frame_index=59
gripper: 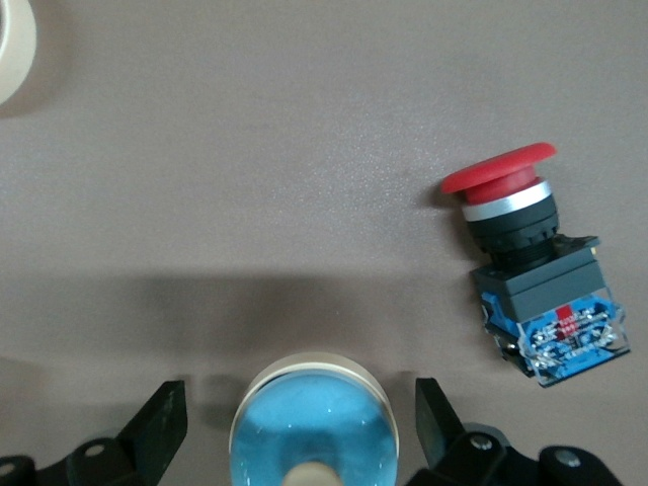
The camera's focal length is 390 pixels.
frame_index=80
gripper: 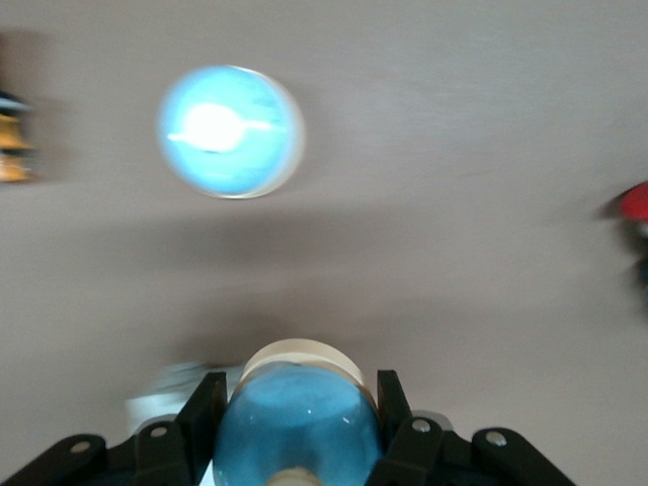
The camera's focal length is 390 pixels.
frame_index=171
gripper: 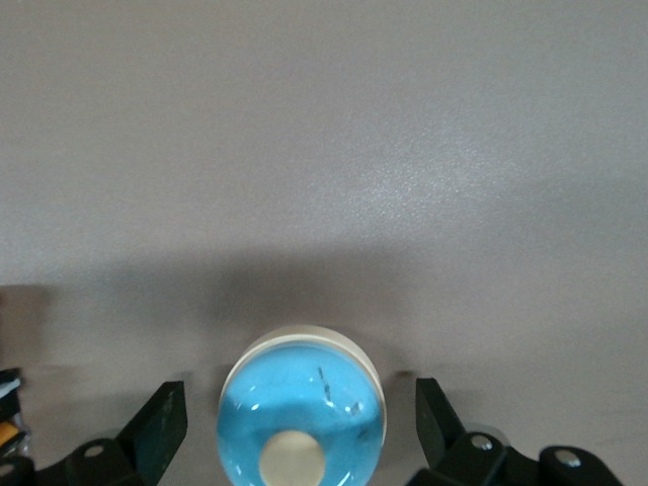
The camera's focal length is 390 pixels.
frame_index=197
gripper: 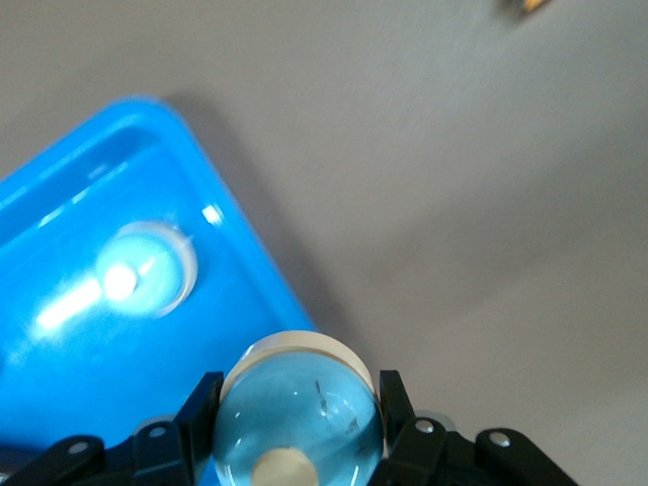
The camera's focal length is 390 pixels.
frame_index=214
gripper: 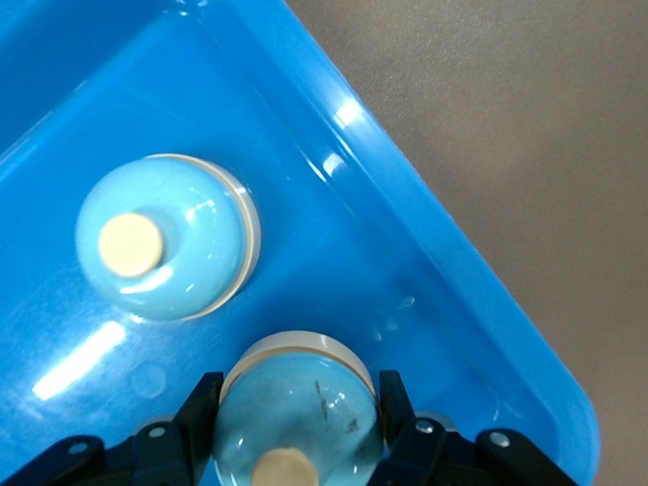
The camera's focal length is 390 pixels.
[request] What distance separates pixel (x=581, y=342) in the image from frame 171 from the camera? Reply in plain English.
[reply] It's 15.3 cm away.
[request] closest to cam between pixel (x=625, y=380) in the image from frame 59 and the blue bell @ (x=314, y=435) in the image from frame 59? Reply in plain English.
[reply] Should be the blue bell @ (x=314, y=435) in the image from frame 59.
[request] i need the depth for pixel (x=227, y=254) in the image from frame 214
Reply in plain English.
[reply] 12.8 cm, roughly.
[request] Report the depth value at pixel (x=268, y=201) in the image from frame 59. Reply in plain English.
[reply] It's about 15.3 cm away.
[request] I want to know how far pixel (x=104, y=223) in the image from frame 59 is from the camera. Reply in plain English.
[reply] Approximately 15.3 cm.
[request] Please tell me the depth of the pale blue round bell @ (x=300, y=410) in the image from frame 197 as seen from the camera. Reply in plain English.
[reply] I'd say 12.0 cm.
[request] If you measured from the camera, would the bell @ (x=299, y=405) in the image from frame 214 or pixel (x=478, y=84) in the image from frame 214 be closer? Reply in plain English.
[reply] The bell @ (x=299, y=405) in the image from frame 214, I think.
